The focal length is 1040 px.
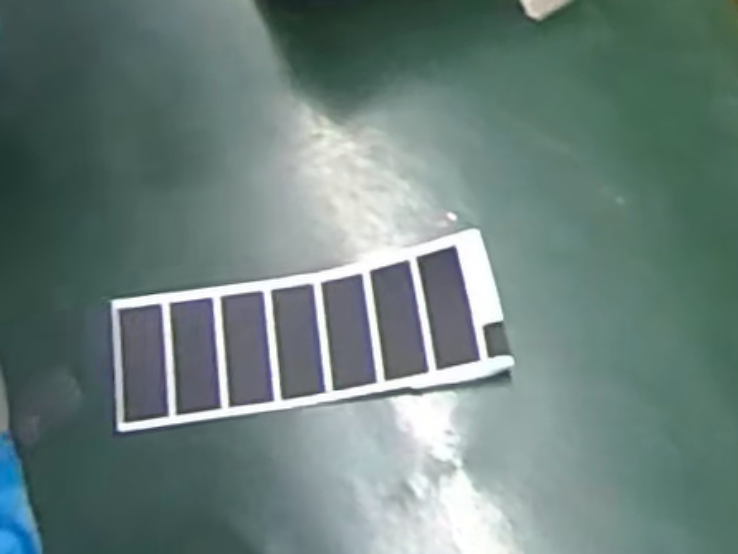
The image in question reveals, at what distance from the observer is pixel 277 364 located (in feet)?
1.43

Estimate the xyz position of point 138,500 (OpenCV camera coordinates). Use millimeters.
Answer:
(-91, 88, 415)

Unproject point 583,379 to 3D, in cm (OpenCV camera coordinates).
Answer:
(8.8, 4.2, 42.3)

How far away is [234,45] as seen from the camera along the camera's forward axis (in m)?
0.50

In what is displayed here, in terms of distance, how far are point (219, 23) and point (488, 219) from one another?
6.56 inches

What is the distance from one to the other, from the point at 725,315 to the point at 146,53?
0.29 m

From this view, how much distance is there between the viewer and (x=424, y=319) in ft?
1.40

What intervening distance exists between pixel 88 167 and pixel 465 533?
0.765 feet

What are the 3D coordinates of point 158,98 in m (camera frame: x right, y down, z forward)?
(-0.099, -0.084, 0.487)

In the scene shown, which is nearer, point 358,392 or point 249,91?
point 358,392

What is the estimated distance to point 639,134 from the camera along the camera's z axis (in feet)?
1.50

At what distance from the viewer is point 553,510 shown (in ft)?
1.36

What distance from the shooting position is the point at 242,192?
0.46m

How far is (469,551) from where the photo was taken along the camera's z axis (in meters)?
0.41

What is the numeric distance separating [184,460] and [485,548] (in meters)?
0.12

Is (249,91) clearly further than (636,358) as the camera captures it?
Yes

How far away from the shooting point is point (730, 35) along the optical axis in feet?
1.54

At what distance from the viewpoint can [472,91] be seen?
1.559 ft

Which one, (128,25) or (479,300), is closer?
(479,300)

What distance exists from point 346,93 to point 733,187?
0.18 metres
